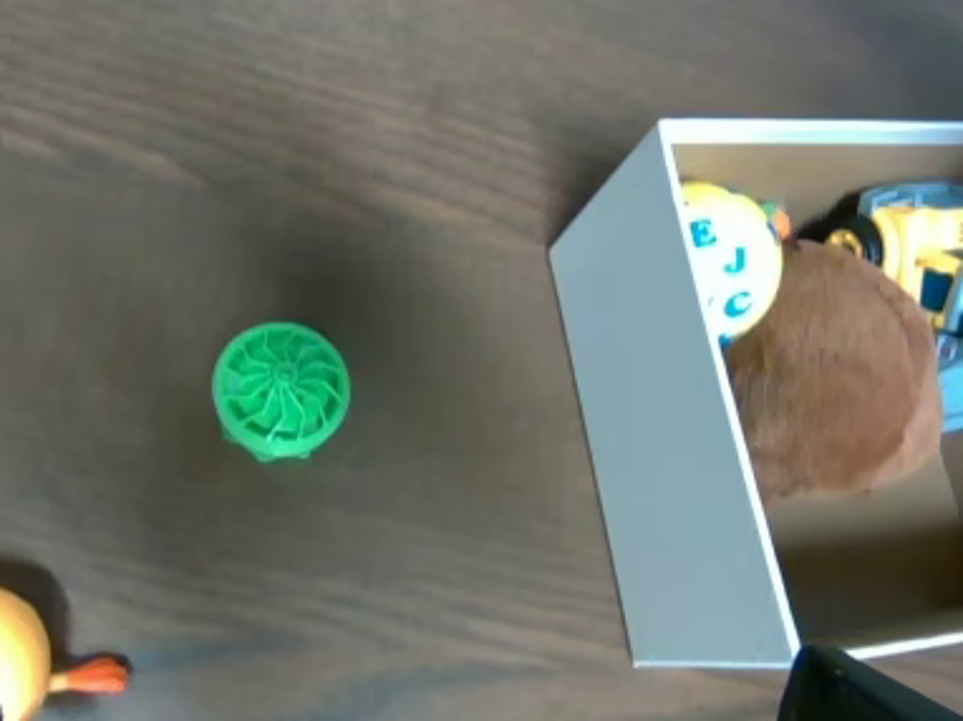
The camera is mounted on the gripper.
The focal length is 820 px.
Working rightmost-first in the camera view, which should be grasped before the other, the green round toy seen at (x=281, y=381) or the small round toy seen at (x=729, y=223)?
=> the small round toy
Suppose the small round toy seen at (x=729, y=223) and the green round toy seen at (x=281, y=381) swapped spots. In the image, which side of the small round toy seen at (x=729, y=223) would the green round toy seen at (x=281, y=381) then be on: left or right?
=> right
